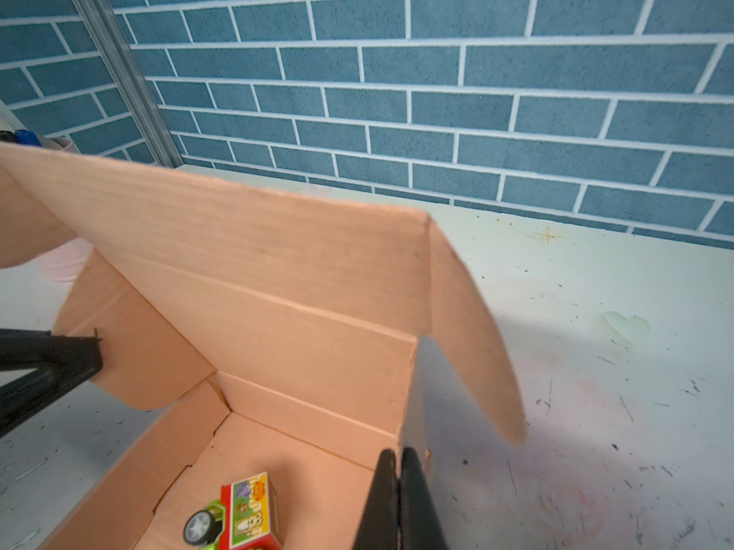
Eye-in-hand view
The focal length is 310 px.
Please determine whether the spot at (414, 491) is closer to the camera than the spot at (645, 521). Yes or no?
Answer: yes
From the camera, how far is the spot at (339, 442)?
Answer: 18.3 cm
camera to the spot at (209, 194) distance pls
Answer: 8.2 cm
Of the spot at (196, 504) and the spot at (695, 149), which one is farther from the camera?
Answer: the spot at (695, 149)
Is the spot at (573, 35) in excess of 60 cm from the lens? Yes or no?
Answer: no
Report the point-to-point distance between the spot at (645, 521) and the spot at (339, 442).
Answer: 17.5 cm
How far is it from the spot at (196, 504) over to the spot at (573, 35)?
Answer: 46.0 cm
